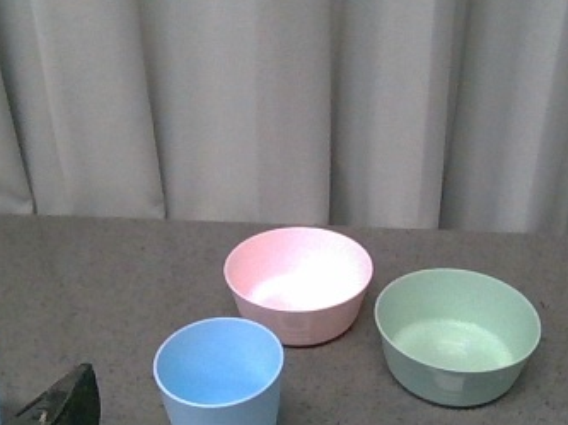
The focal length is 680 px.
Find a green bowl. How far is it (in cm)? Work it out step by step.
Position in the image: (461, 331)
Endpoints: (382, 337), (539, 337)
Span in the image = 539 - 382 = 157 px
Physical span ≈ 11.6 cm
Distance = focal length · physical span / span in the image = 680 · 11.6 / 157 = 50.2 cm
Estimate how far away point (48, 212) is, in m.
0.733
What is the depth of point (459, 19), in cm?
61.7
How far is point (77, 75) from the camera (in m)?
0.623
